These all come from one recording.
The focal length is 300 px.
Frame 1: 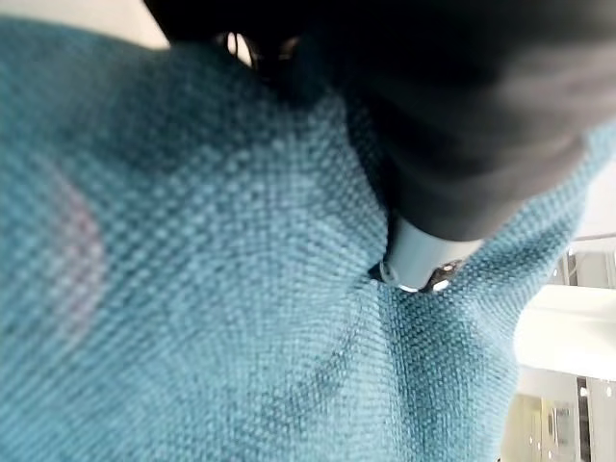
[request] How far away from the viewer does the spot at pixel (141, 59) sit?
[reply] I'd say 5.3 centimeters.
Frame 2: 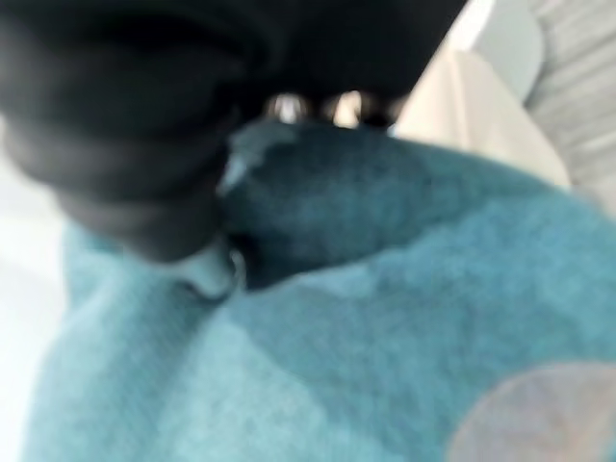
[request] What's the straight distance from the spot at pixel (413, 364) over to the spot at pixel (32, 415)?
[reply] Somewhere around 10.3 centimeters.
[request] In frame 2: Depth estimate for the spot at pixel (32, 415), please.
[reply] That's 8.5 centimeters.
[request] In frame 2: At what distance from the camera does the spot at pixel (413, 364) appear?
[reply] I'd estimate 6.2 centimeters.
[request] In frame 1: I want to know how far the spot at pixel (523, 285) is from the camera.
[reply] Depth: 9.6 centimeters.
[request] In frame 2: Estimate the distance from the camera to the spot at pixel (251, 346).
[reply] 7.6 centimeters or so.
